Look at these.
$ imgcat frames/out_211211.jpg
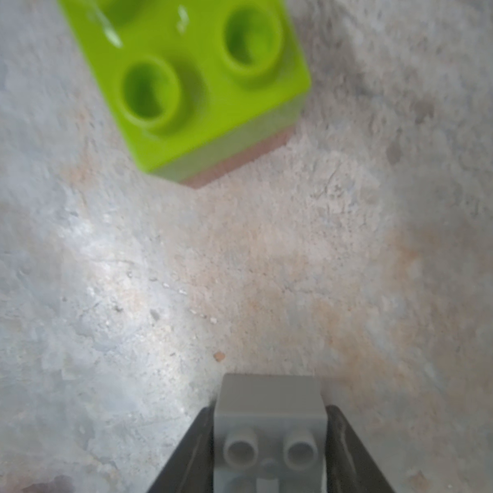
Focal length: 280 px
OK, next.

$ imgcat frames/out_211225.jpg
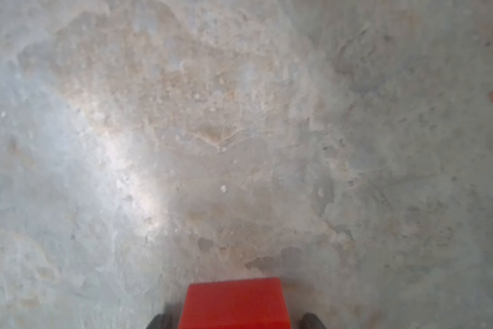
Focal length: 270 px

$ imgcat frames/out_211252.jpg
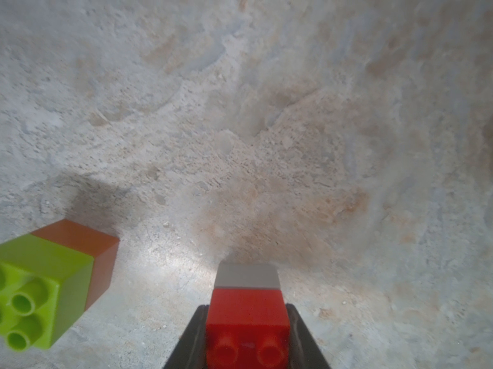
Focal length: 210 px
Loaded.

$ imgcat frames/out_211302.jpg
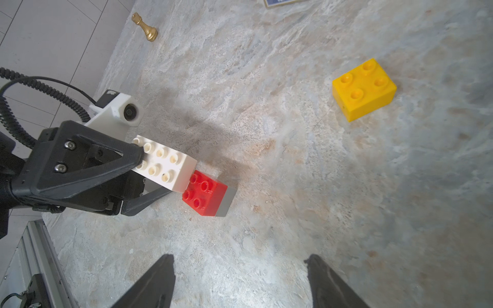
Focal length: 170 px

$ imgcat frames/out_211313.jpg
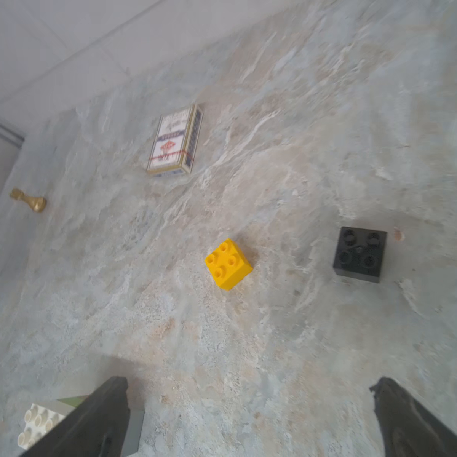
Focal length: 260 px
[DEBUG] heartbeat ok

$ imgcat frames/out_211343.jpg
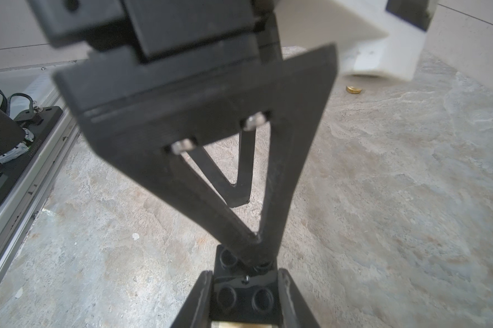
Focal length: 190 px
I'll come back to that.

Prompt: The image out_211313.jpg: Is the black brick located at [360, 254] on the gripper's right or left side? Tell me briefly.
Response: Right!

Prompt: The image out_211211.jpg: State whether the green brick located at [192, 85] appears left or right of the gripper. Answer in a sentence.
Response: Pretty sure it's left.

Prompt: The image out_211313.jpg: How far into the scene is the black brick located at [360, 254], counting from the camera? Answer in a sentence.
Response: The black brick located at [360, 254] sits about 7.5 in away.

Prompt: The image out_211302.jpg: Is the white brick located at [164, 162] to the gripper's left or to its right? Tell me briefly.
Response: The white brick located at [164, 162]? left.

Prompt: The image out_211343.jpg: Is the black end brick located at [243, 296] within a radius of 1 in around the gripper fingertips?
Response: Yep

